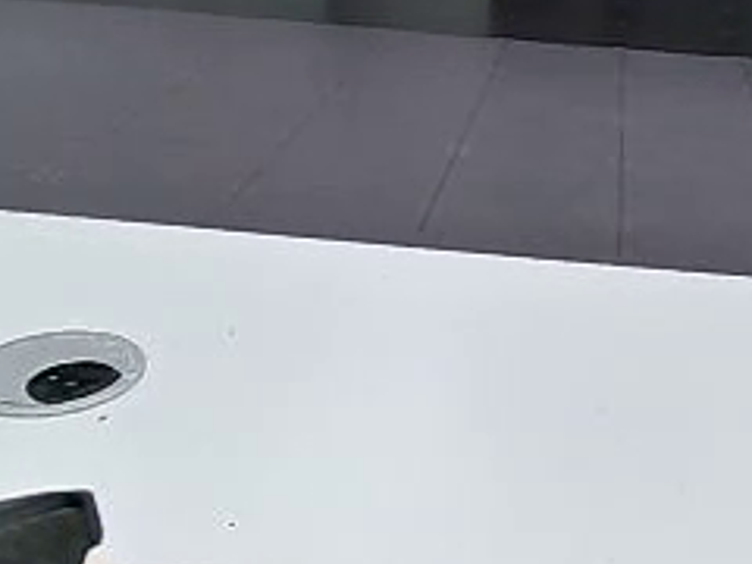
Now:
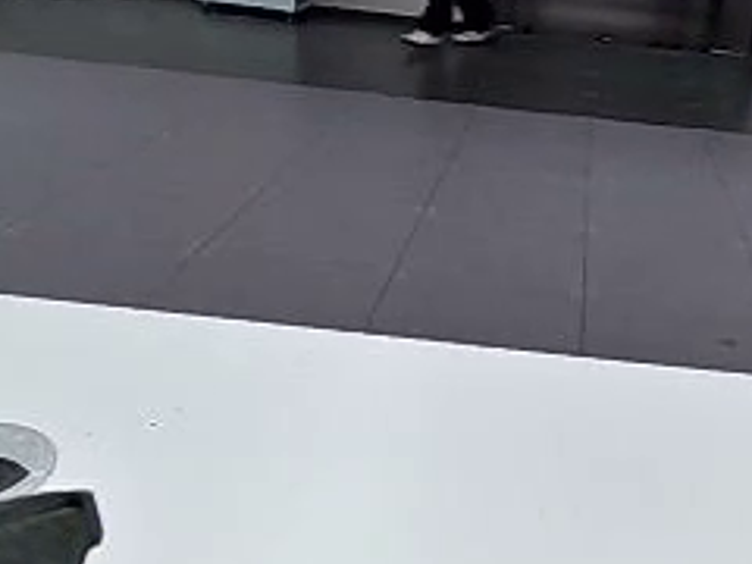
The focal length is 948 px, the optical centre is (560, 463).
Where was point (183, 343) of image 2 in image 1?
[251, 258]
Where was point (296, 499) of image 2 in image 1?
[369, 397]
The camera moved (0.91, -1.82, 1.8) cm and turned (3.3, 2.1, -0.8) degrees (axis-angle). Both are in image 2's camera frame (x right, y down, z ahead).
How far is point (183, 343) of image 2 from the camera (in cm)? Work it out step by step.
Same point in image 1: (251, 258)
Lens distortion: small
Without the rotation = (251, 258) rotated by (-3.3, -2.1, 0.8) degrees = (218, 308)
Parallax in x = 218 − 183 = 35 px
Pixels from centre = 218 − 560 = -342 px
Depth = (focal length × move right − pixels from centre × move ahead) / parallax = (948 × 0.91 − (-342) × 1.8) / 35 = (862.68 − (-615.6)) / 35 = 1478.28 / 35 = 42.2 cm
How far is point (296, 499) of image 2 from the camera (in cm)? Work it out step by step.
Same point in image 1: (369, 397)
Lens distortion: small
Without the rotation = (369, 397) rotated by (-3.3, -2.1, 0.8) degrees = (334, 448)
Parallax in y = 448 − 499 = -51 px
Pixels from centre = 448 − 463 = -15 px
Depth = (focal length × move down − pixels from centre × move ahead) / parallax = (948 × (-1.82) − (-15) × 1.8) / (-51) = (-1725.36 − (-27)) / (-51) = -1698.36 / (-51) = 33.3 cm
